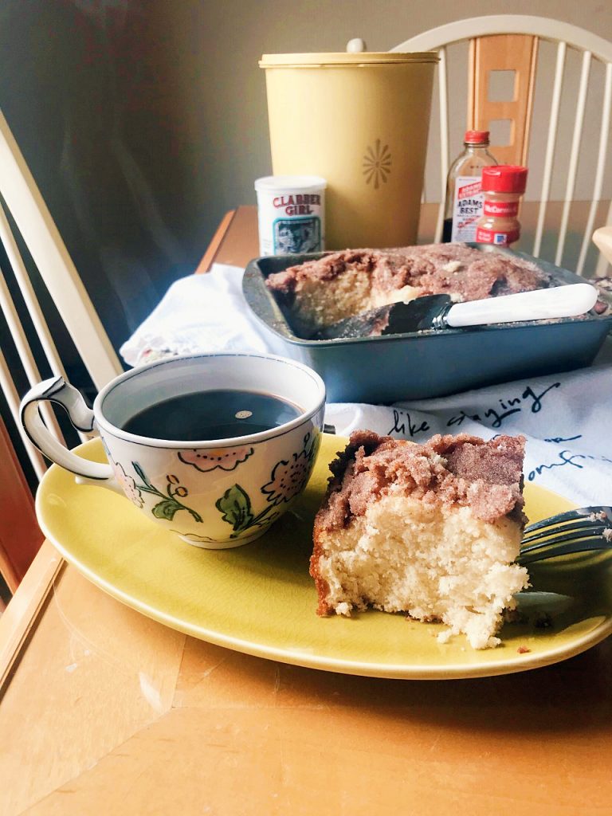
**Question:** Check whether the distance from the camera to the white chair slat at (551, 145) exceeds 100 inches.
**Answer:** no

**Question:** depth of the canister lid at (346, 58)
No need to be exact.
**Answer:** 31 inches

**Question:** Which of the two, point (359, 86) or point (421, 312), is further from the camera?
**Answer:** point (359, 86)

**Question:** Estimate how far from the lens the yellow canister is. No need to be exact.
**Answer:** 33 inches

**Question:** depth from camera for point (308, 644)
No need to be exact.
**Answer:** 18 inches

